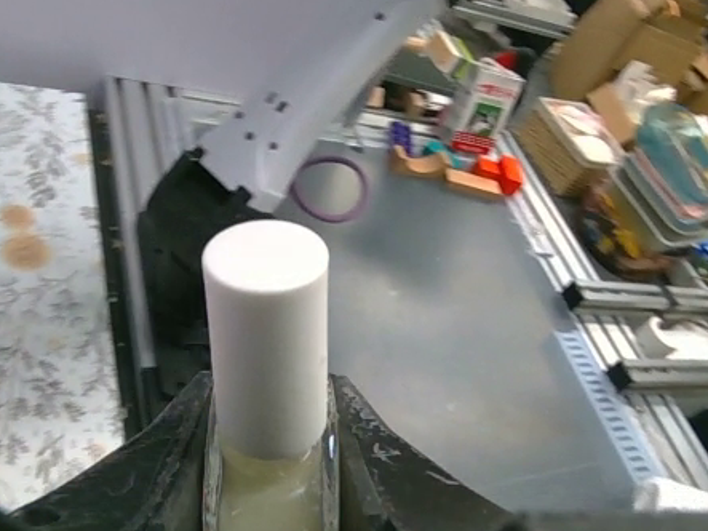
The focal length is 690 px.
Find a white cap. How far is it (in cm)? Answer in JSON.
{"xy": [267, 256], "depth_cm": 8.4}
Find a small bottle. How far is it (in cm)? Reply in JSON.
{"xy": [272, 423], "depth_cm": 9.6}
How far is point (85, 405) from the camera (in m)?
0.518
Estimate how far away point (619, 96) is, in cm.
285.2
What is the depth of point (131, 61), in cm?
76.4
